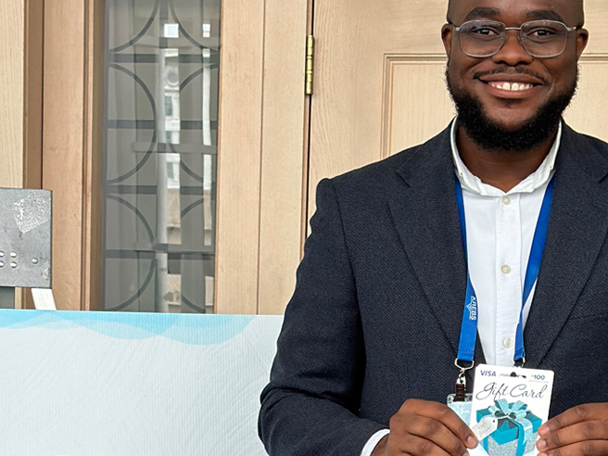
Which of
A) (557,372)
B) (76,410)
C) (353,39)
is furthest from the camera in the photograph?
(353,39)

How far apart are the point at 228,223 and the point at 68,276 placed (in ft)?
1.50

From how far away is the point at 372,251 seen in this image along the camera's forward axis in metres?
1.35

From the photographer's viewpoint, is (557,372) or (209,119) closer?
(557,372)

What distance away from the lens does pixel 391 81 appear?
8.76ft

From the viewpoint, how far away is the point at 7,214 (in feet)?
6.38

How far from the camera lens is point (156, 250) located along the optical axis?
2787 millimetres

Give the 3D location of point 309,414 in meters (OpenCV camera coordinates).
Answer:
(0.01, 0.24, 1.31)

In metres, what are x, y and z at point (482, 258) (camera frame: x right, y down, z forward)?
(0.23, 0.04, 1.35)

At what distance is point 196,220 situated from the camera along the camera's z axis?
9.09ft

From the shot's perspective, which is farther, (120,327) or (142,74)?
(142,74)

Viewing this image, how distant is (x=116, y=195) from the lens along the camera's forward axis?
9.18ft

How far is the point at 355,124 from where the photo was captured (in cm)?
267

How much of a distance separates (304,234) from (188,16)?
676 mm

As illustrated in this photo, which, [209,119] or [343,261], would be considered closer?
[343,261]

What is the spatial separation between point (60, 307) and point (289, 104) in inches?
32.2

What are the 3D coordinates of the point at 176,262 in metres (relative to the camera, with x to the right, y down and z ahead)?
(-0.35, 0.10, 2.78)

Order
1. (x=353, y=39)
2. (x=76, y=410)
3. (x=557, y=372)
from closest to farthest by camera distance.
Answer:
(x=557, y=372) < (x=76, y=410) < (x=353, y=39)

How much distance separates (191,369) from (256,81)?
3.24 feet

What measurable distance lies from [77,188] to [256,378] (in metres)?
1.01

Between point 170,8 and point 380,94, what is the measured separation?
625 millimetres

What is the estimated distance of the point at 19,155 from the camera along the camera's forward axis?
8.60 ft

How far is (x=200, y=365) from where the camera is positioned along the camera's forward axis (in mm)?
1942
